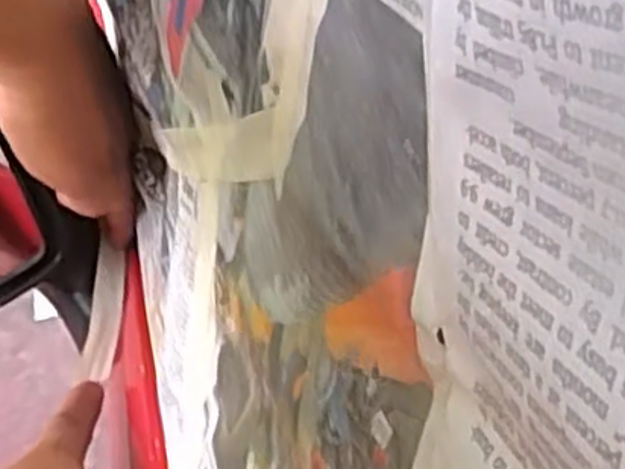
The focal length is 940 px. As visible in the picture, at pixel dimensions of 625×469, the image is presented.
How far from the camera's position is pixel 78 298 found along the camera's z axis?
0.544 meters

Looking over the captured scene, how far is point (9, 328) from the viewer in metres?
1.773

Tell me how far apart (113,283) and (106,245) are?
0.023 meters

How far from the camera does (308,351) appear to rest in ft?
0.713

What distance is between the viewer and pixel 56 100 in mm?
417

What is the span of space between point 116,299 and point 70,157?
4.85 inches

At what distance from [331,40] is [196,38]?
4.98 inches

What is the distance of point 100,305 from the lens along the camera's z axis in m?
0.539

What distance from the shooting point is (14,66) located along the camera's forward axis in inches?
15.70

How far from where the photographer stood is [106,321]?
21.09 inches

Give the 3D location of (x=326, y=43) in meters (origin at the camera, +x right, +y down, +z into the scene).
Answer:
(0.003, -0.038, 0.190)

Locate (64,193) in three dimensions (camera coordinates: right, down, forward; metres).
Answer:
(-0.121, -0.020, 0.468)

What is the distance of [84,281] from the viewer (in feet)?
1.769

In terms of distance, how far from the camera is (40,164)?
0.446 m

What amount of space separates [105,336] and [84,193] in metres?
0.100

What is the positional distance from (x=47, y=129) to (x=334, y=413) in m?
0.269

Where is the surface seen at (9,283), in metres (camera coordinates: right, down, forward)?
(-0.161, 0.026, 0.514)
